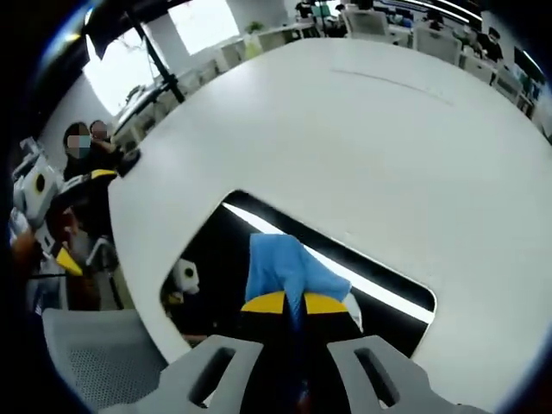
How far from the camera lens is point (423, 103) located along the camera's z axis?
0.21 metres

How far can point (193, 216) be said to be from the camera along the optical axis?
200 millimetres

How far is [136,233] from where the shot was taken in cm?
22.0

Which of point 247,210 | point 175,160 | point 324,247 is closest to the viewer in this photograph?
point 324,247

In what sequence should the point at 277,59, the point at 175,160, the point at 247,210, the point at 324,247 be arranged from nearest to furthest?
1. the point at 324,247
2. the point at 247,210
3. the point at 175,160
4. the point at 277,59

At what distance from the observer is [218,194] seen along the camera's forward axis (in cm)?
20.6

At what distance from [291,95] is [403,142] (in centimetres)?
21.8

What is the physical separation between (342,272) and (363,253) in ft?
0.08

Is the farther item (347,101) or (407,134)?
(347,101)

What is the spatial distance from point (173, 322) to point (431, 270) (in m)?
0.25

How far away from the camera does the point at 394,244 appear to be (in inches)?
5.19

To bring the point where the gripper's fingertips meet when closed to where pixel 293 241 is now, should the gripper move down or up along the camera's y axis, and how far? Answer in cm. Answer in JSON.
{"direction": "up", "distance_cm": 3.3}

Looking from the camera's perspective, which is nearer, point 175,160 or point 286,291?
point 286,291

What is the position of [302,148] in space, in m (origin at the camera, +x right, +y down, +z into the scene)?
(0.022, -0.074, 0.209)

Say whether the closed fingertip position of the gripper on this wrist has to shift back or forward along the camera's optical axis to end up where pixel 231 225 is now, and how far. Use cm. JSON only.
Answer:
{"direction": "forward", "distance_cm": 4.7}

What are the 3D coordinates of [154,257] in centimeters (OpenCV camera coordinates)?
(-16.6, 6.1, 18.6)

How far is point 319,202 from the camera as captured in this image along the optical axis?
0.553 ft

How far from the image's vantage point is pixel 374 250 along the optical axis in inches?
5.29

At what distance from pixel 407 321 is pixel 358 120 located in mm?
241

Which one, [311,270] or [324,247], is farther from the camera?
[324,247]

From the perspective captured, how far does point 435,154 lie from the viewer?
0.530 ft

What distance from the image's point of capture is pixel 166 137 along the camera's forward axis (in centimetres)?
35.8

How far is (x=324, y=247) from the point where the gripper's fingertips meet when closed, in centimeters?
3.6

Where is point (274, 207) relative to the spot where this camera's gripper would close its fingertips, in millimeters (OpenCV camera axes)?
(-20, -58, 44)

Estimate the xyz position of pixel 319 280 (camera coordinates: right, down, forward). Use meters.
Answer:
(0.023, 0.046, 0.111)

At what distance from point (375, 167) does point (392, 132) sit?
7.6 centimetres

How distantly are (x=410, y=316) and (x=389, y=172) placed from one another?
0.14 meters
